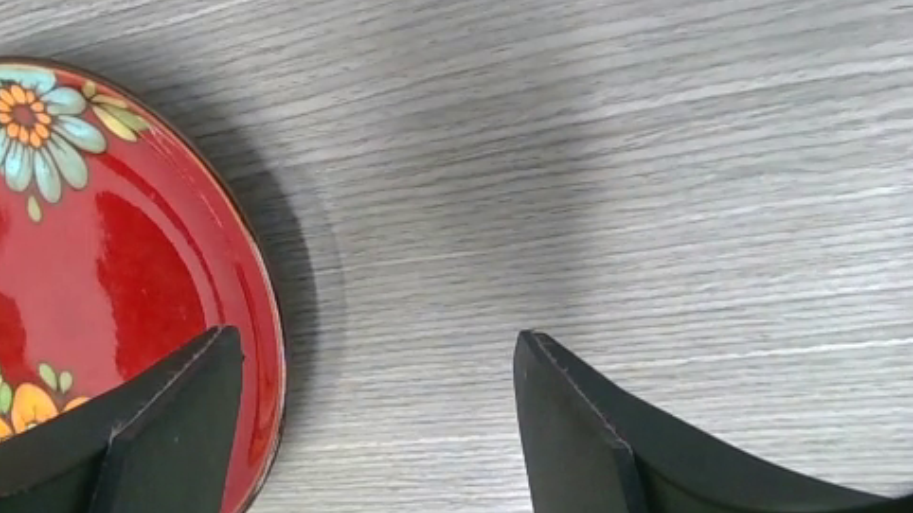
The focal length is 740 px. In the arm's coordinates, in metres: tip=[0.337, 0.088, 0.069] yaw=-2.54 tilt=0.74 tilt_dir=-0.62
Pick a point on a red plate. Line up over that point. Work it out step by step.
Red plate: at (36, 239)
Going straight down, the gripper lands at: (435, 289)
Error right in the picture ≈ -0.121 m
Error up in the picture ≈ 0.008 m
Picture right, in the arm's axes = (cos(yaw), sin(yaw)) = (cos(-2.54), sin(-2.54)) = (-0.824, -0.566)
Picture up, in the arm's axes = (-sin(yaw), cos(yaw)) = (0.566, -0.824)
Move = error right × picture right + error up × picture up = -0.121 × (-0.824, -0.566) + 0.008 × (0.566, -0.824) = (0.104, 0.062) m
New position = tip + move = (0.337, 0.088) + (0.104, 0.062) = (0.441, 0.150) m
Distance to move = √(0.104² + 0.062²) = 0.121 m
Already lined up (within 0.02 m)? 0.121 ≥ 0.02, so no
